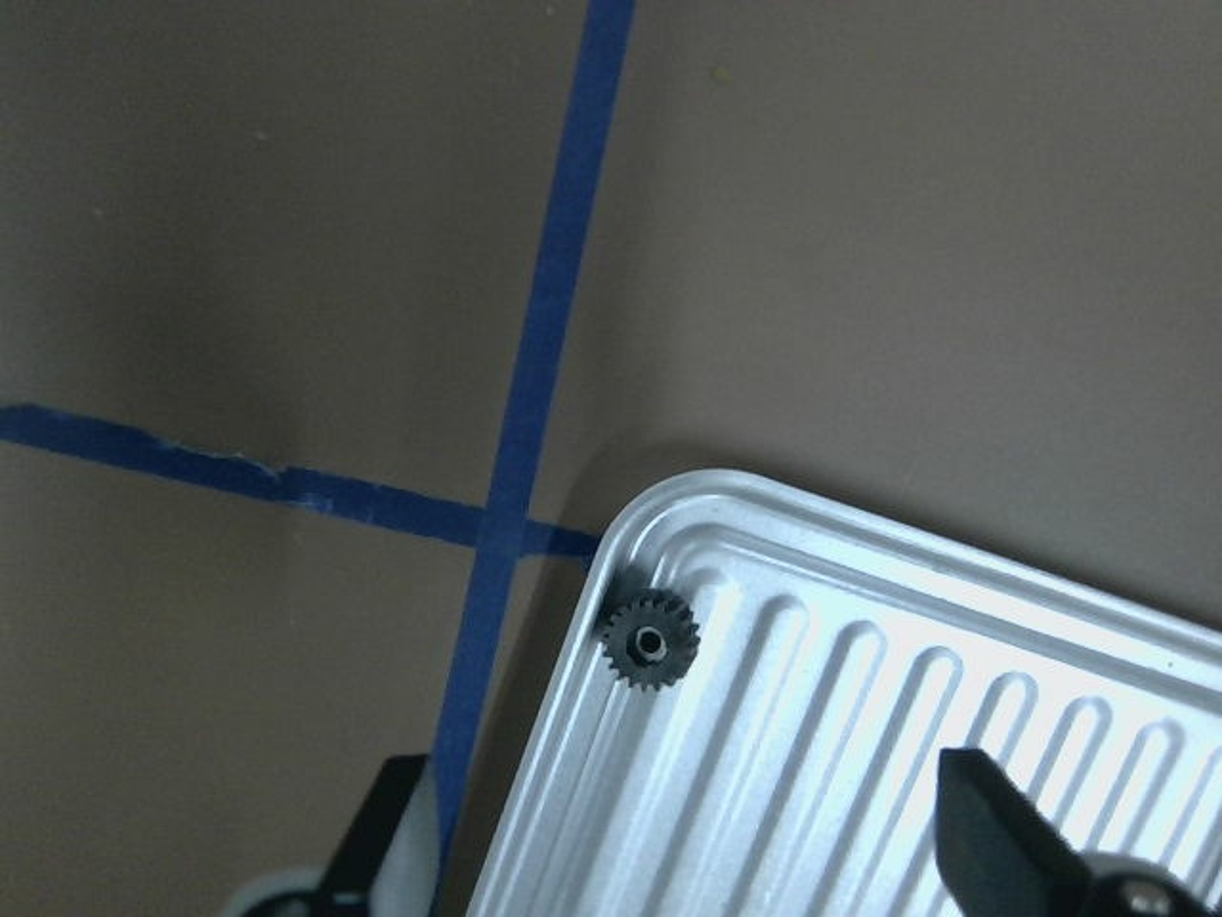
Q: Measure the width of the gear from the image.
A: 2.1cm
Q: What's the camera depth reading for the gear?
A: 20.7cm
